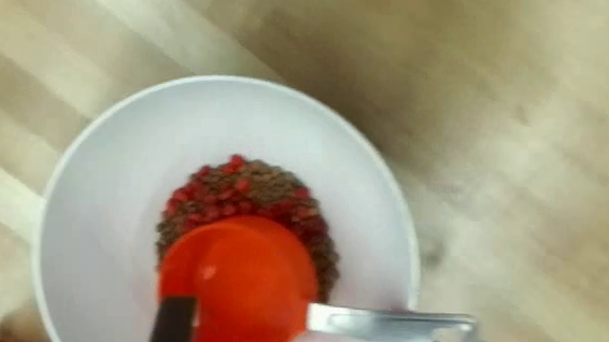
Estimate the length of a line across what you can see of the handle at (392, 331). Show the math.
True span: about 7.6 cm
Edges: (305, 324), (479, 338)
Apparent span = sqrt((479 - 305)^2 + (338 - 324)^2) = 175 px
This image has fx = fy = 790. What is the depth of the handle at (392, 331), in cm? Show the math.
Distance = focal length * true span / apparent span = 790 * 7.6 / 175 = 34.3 cm
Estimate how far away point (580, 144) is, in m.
0.393
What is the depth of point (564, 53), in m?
0.384
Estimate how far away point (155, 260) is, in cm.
40.9
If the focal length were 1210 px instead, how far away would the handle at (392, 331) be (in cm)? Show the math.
Distance = focal length * true span / apparent span = 1210 * 7.6 / 175 = 52.5 cm
